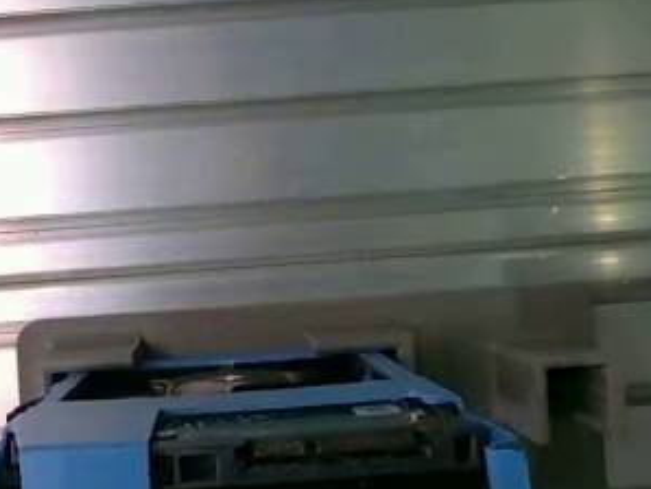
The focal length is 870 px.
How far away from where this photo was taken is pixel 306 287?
1.097ft

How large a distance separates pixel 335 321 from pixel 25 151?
13.5 cm

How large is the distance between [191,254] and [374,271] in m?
0.070

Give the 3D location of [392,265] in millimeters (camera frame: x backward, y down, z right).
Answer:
(-339, 8, 24)

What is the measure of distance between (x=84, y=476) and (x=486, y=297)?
0.665ft

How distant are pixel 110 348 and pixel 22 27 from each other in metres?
0.129

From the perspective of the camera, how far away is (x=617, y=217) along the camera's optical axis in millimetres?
350

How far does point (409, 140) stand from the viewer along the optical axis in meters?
0.339

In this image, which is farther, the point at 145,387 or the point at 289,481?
the point at 145,387

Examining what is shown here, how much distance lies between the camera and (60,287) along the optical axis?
32.1 centimetres

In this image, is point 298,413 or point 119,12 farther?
point 119,12

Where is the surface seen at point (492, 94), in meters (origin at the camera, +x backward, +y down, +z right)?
(-0.343, -0.058, 0.063)

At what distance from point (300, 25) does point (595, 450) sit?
0.642 feet

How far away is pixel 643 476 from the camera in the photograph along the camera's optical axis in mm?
353

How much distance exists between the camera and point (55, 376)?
28.7cm

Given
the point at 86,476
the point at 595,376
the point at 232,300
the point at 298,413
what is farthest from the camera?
the point at 232,300

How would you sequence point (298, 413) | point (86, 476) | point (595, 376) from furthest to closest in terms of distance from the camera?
point (595, 376)
point (298, 413)
point (86, 476)

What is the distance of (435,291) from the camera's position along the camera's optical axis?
340 mm

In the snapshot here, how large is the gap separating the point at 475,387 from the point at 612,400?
0.166ft

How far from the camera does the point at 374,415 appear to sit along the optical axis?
0.641 feet

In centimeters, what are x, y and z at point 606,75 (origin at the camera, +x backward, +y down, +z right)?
(-34.9, -6.6, 10.7)

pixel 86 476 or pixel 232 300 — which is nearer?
pixel 86 476

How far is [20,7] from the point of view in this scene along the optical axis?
317 millimetres
